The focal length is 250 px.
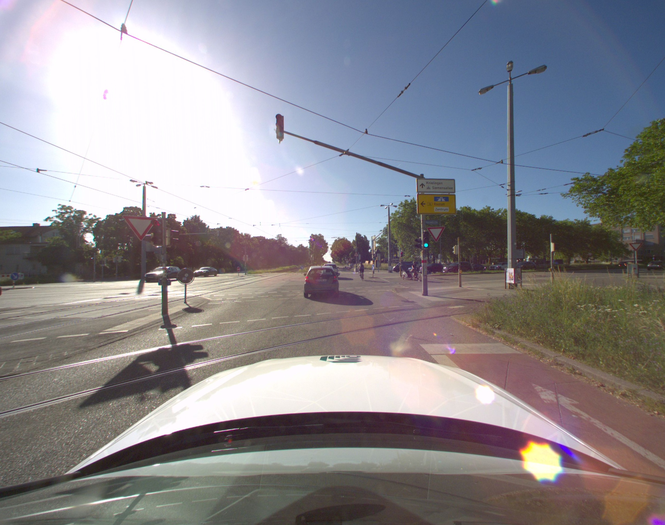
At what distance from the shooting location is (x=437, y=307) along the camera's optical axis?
909 centimetres

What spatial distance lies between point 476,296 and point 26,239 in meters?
92.2

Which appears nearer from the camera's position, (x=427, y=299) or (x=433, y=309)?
(x=433, y=309)

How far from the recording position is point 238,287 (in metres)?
18.8

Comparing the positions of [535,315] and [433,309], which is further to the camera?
[433,309]

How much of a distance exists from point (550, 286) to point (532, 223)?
81.3 metres

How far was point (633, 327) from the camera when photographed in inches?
164

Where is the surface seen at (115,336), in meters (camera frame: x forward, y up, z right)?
(5.76, -1.73, -5.15)

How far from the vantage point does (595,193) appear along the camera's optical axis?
94.4 feet

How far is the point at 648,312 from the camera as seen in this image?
13.8 feet

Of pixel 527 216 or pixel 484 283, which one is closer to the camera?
pixel 484 283

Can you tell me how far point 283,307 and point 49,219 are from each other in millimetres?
61041

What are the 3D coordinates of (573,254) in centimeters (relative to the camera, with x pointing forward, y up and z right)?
(7634, 202, 7234)

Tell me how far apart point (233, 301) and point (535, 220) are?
286ft

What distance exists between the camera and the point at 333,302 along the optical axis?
1069 centimetres

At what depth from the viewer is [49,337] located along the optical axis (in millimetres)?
5633

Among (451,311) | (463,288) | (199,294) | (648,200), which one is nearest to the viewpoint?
(451,311)

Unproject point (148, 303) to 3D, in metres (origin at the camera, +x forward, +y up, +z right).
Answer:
(10.99, -1.87, -8.32)

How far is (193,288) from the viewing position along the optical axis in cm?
1867

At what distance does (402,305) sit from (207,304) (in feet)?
26.2

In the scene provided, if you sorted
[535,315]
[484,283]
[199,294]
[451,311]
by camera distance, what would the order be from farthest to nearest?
[484,283]
[199,294]
[451,311]
[535,315]

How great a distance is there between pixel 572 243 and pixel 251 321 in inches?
4028

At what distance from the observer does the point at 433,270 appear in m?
36.4
